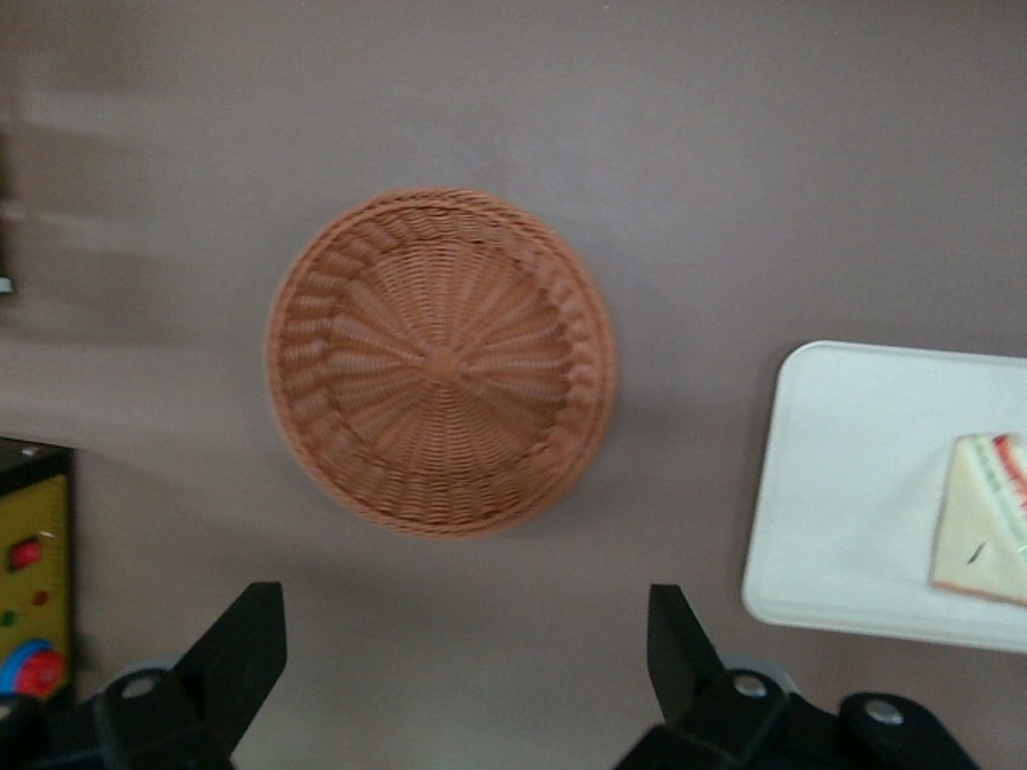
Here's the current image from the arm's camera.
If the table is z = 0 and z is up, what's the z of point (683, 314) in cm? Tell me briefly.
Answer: Its height is 0 cm.
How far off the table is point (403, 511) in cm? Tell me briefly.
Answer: It's 4 cm up.
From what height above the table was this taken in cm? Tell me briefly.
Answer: The camera is at 56 cm.
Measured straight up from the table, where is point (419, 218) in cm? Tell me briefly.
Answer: It's 4 cm up.
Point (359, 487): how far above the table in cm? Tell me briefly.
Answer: Its height is 4 cm.
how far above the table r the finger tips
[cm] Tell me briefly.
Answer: The tips are 41 cm up.
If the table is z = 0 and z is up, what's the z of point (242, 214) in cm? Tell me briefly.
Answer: Its height is 0 cm.
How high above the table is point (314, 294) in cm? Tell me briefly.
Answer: Its height is 4 cm.
